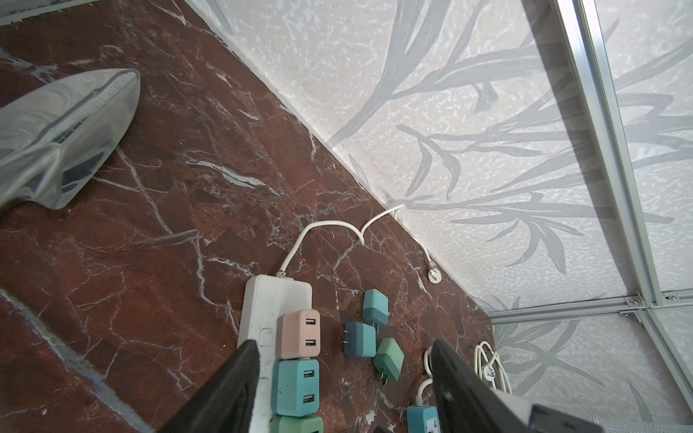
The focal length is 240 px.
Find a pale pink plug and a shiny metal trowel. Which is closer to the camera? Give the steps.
Pale pink plug: at (299, 322), depth ≈ 24.0 cm
Shiny metal trowel: at (63, 127), depth ≈ 20.9 cm
Comparison: 20.9 < 24.0
Closer: shiny metal trowel
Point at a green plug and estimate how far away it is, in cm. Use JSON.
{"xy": [388, 359], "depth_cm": 37.9}
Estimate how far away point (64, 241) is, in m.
0.198
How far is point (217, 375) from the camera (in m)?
0.075
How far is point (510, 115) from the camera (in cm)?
42.3
